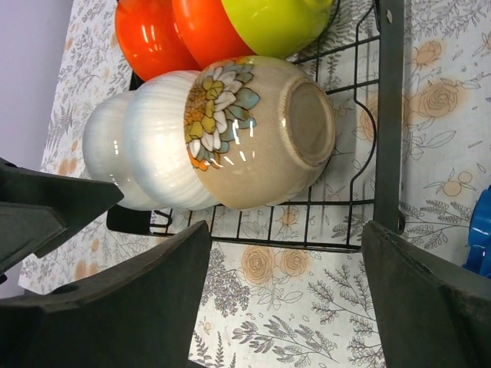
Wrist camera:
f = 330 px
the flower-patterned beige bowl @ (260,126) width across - 10.1 cm
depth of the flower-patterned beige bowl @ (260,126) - 19.4 cm
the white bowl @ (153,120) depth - 23.5 cm
